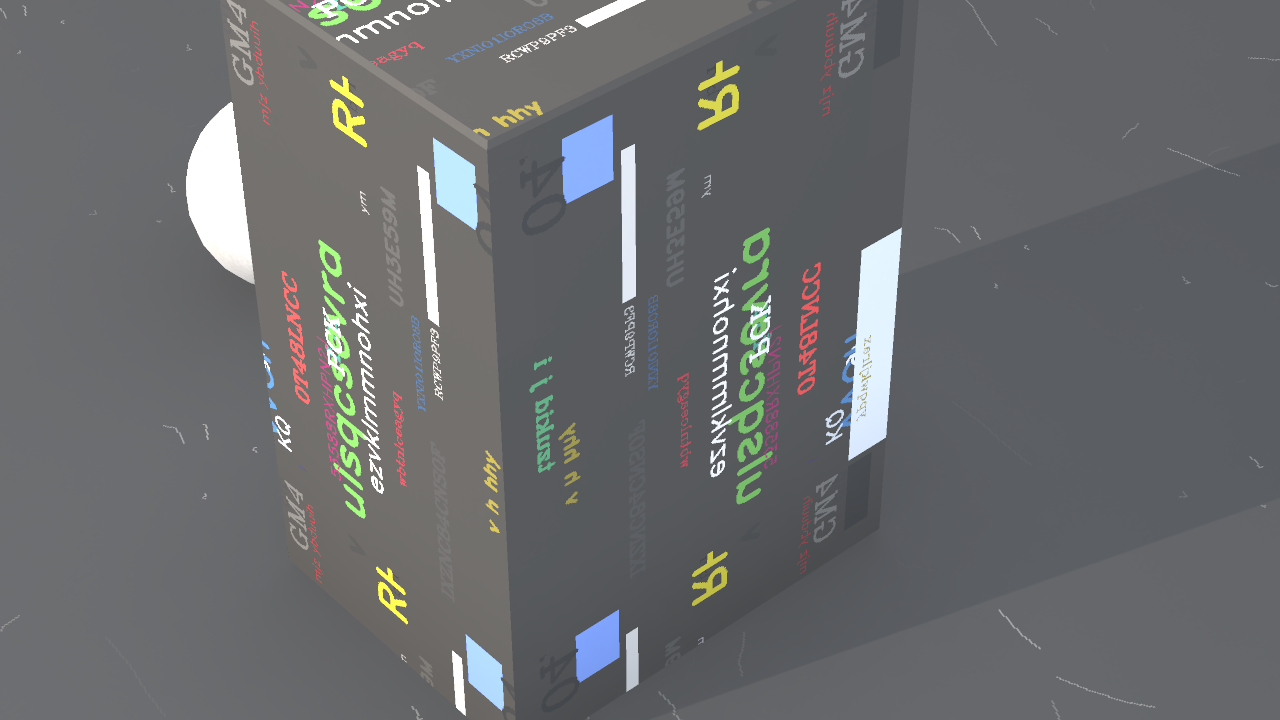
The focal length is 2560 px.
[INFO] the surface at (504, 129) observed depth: 13.2 inches
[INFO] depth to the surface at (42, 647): 16.9 inches
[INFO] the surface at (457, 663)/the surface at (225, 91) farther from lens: The surface at (225, 91)
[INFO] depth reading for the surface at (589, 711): 16.3 inches
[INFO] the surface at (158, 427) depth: 18.6 inches
